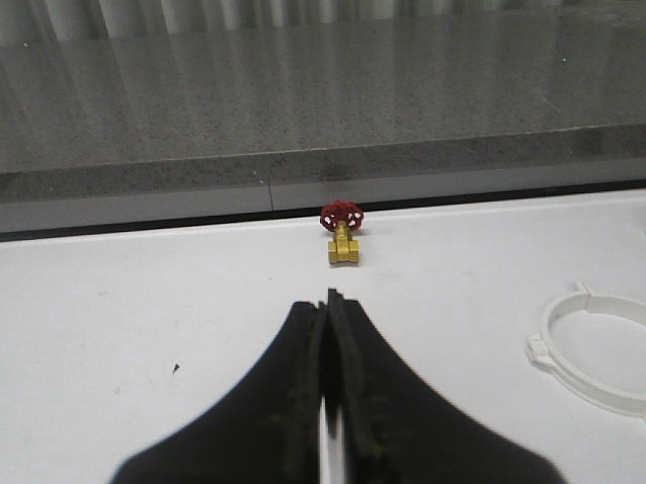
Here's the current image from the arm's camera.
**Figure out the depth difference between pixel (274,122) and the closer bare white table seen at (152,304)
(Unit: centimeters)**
12.2 centimetres

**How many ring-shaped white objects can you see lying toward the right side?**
There is one white ring-shaped object on the right.

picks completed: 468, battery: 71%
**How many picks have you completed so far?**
468 picks

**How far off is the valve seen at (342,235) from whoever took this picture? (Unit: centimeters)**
56.3 centimetres

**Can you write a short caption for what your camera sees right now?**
A pale tabletop with a few small items on it, seen past the dark tip of a gripper.

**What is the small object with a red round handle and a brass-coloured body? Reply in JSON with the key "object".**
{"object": "valve"}

